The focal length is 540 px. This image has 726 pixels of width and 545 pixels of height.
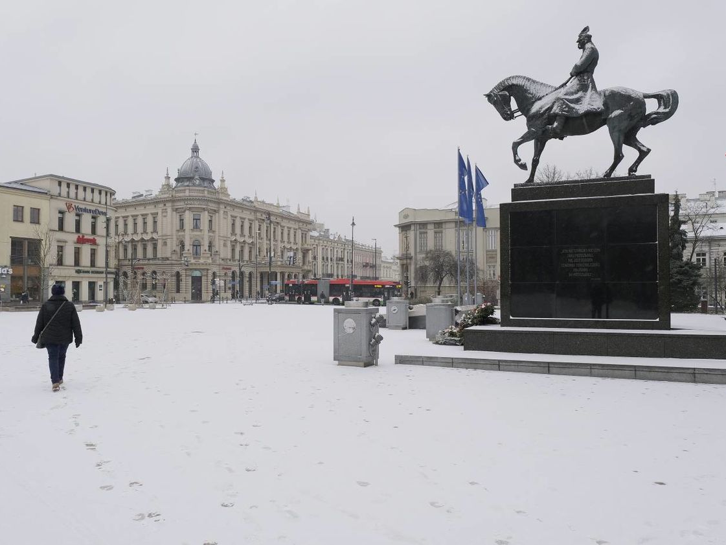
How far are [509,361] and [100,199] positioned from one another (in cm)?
6183

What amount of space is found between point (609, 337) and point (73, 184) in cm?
6073

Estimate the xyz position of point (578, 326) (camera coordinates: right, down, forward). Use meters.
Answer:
(4.49, 1.12, 11.39)

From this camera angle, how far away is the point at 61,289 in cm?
871

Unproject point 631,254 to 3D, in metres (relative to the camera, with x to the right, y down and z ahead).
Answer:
(5.50, -0.37, 11.20)

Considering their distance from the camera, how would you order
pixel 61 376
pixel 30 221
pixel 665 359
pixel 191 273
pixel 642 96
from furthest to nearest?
pixel 191 273 > pixel 30 221 > pixel 642 96 > pixel 665 359 > pixel 61 376

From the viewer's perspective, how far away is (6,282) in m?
49.0

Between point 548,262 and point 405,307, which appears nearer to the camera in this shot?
point 548,262

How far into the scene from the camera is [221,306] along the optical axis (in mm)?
50301

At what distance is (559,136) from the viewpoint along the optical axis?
1263 cm

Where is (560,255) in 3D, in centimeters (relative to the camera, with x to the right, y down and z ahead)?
(425, -38, 1175)

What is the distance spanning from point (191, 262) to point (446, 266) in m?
36.5

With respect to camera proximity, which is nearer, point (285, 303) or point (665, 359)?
point (665, 359)

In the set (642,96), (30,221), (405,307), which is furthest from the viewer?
(30,221)

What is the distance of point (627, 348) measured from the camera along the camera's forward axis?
10.5 m

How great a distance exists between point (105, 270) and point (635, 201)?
56.4 m

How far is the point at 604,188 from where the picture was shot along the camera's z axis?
11670mm

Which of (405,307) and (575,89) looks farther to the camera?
(405,307)

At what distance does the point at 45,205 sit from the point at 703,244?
7443 cm

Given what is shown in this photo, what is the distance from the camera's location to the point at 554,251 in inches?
464

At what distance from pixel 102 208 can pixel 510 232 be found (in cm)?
5958

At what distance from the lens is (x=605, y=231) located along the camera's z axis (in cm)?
1144

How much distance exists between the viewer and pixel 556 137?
41.5ft
